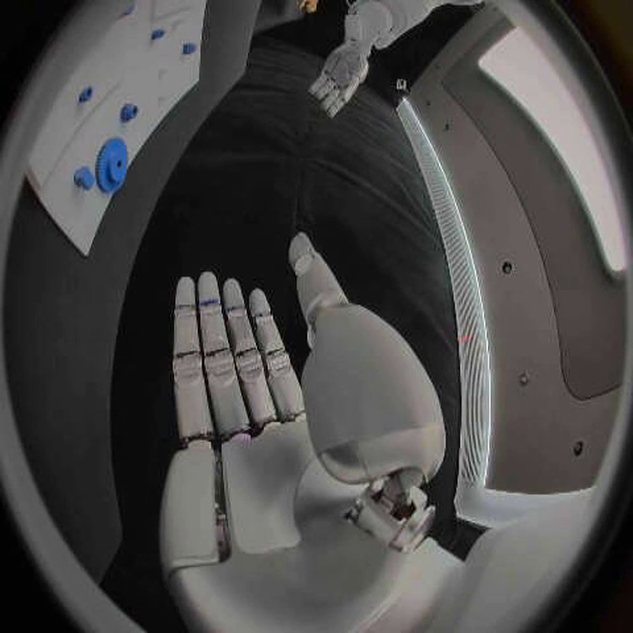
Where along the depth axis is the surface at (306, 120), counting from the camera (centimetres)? 87.1 centimeters
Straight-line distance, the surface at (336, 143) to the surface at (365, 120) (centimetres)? 59.7 centimeters
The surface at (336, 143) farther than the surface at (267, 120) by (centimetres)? 17.5 centimeters
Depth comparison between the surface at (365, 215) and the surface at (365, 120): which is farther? the surface at (365, 120)
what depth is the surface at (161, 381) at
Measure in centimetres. 41.9 centimeters
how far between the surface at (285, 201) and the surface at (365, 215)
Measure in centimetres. 45.0 centimeters
